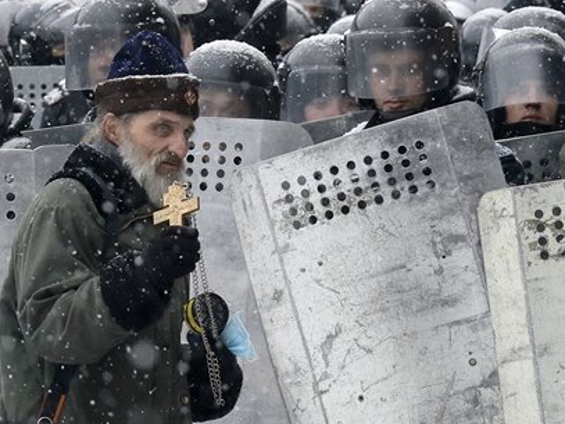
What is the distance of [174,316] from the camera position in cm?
955

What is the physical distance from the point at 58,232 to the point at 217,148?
4215 millimetres

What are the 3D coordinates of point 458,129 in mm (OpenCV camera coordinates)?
(522, -243, 11454)

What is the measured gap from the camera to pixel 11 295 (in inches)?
370

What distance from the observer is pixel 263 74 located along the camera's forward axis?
16.2 m

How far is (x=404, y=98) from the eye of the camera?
563 inches

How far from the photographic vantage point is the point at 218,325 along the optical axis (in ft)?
31.8

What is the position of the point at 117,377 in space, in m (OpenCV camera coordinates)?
(-0.40, 0.40, 9.31)

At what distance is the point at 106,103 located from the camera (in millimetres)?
9584

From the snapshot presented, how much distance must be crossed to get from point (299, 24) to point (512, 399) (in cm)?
1150

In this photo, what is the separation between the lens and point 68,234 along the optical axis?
9.08 m

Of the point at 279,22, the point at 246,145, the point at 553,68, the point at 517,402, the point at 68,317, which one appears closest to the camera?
the point at 68,317

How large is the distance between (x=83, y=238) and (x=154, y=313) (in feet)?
1.17

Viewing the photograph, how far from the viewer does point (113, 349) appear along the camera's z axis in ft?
30.5

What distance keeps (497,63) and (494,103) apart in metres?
0.21

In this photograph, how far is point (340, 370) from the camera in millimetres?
11525

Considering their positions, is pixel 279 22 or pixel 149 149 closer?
pixel 149 149

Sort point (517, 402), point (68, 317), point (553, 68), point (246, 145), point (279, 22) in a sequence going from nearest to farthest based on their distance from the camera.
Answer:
point (68, 317) < point (517, 402) < point (246, 145) < point (553, 68) < point (279, 22)

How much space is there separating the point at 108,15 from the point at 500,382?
566 centimetres

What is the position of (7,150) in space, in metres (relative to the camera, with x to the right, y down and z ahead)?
(-0.95, -0.21, 13.38)

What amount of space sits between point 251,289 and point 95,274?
3.71m

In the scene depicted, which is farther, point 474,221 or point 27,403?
point 474,221

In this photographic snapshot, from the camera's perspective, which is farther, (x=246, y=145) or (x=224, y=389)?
(x=246, y=145)
